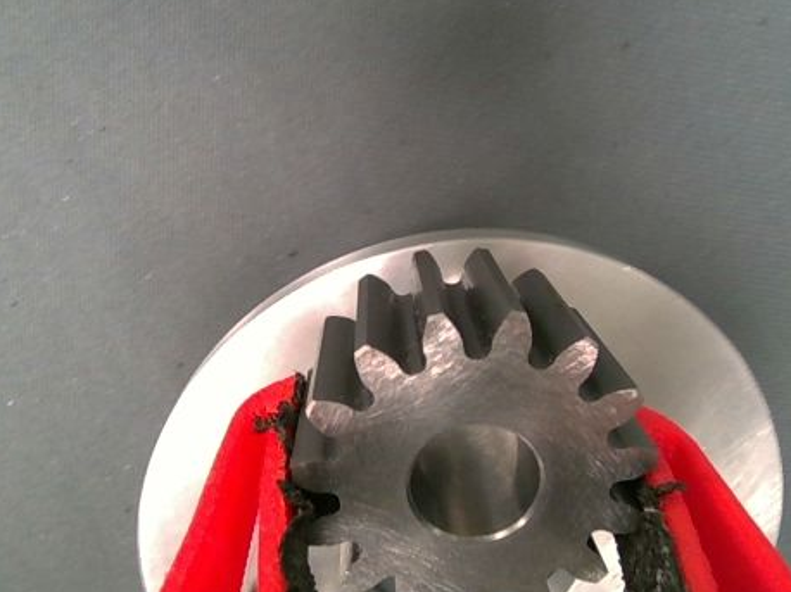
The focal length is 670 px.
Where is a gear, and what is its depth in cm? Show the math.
Location: (472, 437)
Edges: (356, 320), (566, 572)
Span in the image = √((566 - 356)² + (572 - 320)²) = 328 px
Real span ≈ 4.0 cm
Depth = focal length × real span / span in the image = 670 × 4.0 / 328 = 8.2 cm
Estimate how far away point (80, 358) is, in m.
0.130
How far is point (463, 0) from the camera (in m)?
0.118
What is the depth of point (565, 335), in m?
0.076
